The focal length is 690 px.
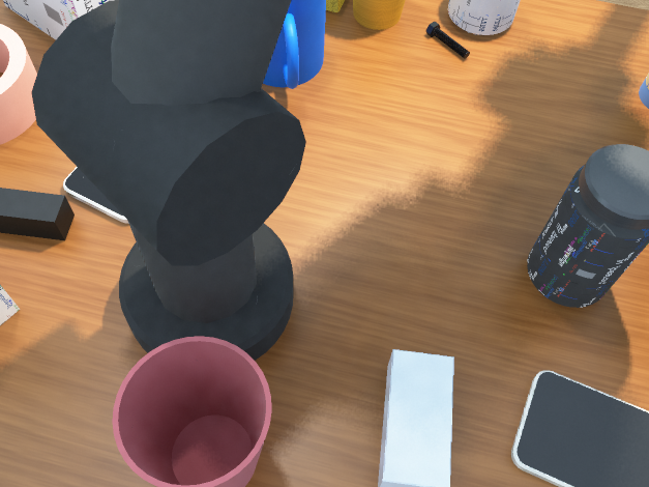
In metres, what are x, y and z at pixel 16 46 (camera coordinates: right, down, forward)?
(-0.255, -0.163, 0.570)

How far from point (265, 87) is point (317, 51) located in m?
0.057

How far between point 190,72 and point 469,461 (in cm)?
31.3

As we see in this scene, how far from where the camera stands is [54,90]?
0.324 meters

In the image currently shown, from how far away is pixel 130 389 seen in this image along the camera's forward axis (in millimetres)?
377

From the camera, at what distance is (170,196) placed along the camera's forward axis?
294mm

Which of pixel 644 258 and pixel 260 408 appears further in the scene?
pixel 644 258

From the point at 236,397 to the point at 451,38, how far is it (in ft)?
1.314

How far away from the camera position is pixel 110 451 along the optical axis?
453mm

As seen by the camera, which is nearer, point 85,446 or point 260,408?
point 260,408

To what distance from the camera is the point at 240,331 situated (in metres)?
0.461

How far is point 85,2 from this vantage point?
0.573m

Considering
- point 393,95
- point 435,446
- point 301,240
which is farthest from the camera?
point 393,95

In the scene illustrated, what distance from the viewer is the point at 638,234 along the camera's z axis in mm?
426

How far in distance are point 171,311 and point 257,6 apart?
24.6cm

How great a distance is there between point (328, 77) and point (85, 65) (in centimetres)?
34.1

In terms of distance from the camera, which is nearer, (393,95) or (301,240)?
(301,240)

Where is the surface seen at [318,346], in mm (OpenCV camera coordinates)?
(-4, 74, 495)

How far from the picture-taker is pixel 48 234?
527mm

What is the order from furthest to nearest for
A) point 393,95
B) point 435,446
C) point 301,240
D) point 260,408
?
point 393,95 > point 301,240 > point 435,446 > point 260,408

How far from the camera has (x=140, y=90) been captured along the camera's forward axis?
0.982 feet

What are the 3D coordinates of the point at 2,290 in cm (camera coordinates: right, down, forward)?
(-22.1, 3.2, 47.3)

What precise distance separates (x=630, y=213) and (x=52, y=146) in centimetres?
44.9
